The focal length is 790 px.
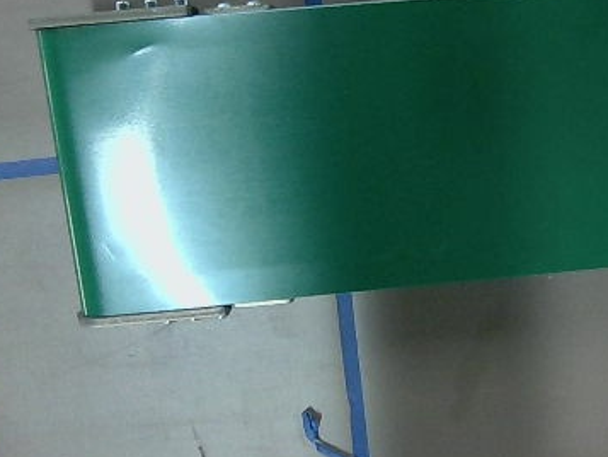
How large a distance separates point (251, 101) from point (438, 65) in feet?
0.317

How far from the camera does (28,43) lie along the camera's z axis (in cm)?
47.3

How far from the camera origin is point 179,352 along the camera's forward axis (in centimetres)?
51.2

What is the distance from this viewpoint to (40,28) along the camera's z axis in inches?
15.76

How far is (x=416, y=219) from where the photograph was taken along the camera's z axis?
1.344ft

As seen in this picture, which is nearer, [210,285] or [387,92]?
[387,92]

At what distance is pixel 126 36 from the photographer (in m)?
0.398

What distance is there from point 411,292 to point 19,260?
24.0 cm

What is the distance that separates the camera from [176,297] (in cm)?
42.6

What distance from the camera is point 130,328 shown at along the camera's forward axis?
510 mm

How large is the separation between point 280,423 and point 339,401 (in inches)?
1.62

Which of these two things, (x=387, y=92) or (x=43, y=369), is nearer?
(x=387, y=92)

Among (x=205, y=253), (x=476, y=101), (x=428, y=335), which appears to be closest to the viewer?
(x=476, y=101)

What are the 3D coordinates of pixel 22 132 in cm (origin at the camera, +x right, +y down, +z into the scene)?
(-16.5, -5.7, 48.5)

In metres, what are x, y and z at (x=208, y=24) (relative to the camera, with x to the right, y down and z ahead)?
(-0.047, -0.101, 0.394)

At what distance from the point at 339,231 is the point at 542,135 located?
117mm

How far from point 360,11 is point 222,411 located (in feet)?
0.894

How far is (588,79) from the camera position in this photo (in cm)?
39.0

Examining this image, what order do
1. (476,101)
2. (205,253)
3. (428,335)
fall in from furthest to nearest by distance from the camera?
(428,335) > (205,253) > (476,101)

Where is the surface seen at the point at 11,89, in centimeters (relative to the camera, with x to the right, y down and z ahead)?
(-17.0, -8.2, 48.0)

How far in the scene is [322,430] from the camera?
51.9cm

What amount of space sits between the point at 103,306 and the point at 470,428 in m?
0.247

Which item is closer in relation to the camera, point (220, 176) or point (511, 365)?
point (220, 176)
